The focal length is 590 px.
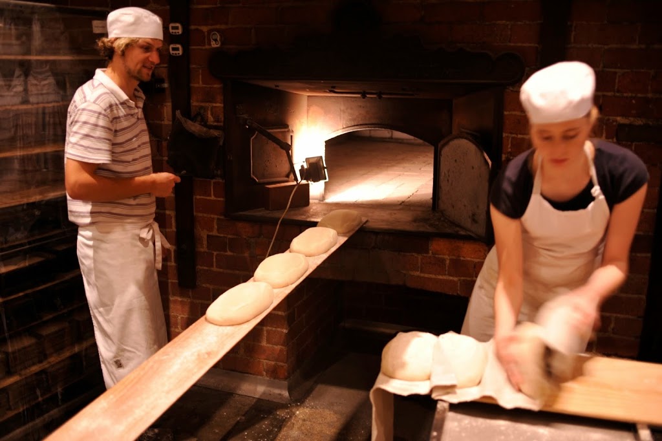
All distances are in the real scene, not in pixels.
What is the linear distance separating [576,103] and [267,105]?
6.23ft

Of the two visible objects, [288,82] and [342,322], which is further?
[342,322]

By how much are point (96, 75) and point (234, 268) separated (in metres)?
1.20

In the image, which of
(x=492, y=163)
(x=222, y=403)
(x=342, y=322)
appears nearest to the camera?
(x=492, y=163)

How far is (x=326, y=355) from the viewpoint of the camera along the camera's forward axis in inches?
133

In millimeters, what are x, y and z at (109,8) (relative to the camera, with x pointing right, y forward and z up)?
(-1082, 2881, 1038)

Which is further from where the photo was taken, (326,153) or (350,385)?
(326,153)

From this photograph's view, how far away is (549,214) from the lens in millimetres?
1587

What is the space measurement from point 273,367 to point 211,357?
1.53m

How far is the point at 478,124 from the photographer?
105 inches

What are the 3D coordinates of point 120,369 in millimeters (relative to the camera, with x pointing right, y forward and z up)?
(-814, 2281, -577)

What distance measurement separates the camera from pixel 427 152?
534 cm

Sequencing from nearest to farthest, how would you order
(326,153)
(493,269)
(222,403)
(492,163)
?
(493,269) → (492,163) → (222,403) → (326,153)

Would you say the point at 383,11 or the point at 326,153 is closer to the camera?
the point at 383,11

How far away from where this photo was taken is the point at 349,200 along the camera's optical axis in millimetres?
3340

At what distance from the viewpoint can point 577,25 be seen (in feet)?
7.50

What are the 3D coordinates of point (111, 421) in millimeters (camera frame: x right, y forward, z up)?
(-457, 1229, -420)

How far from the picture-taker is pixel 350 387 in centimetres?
304

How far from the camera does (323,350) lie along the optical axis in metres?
3.40

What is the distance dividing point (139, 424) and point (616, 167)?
1.29m

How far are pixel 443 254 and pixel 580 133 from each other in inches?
52.2

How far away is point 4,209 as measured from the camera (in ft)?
7.64

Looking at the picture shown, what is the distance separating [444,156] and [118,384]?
6.43ft
